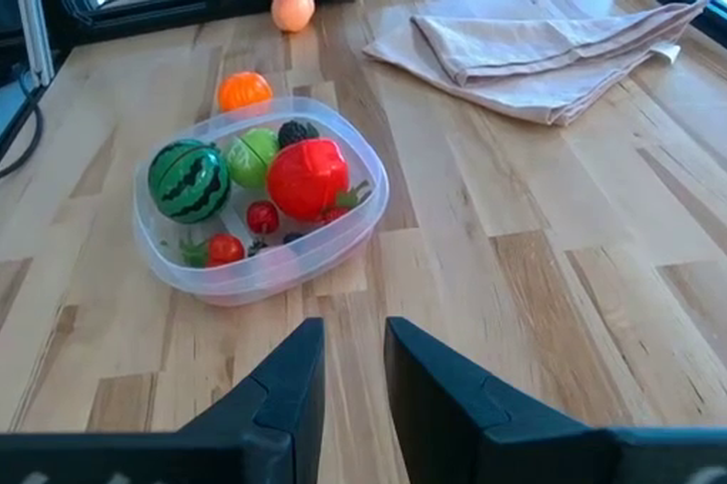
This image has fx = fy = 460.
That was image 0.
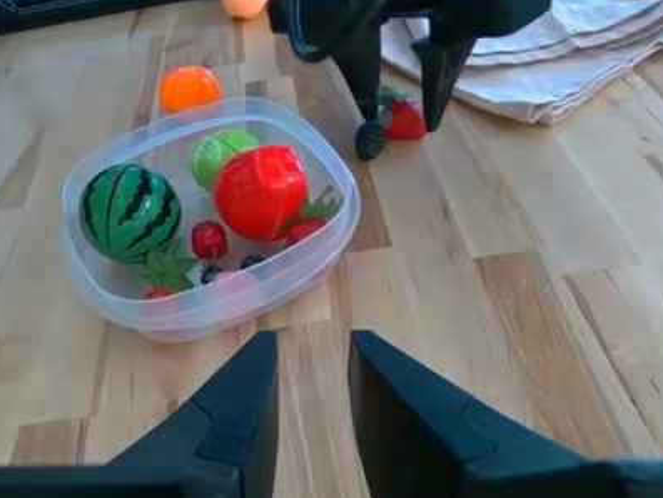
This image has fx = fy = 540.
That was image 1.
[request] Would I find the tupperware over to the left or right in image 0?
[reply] left
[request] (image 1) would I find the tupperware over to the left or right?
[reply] left
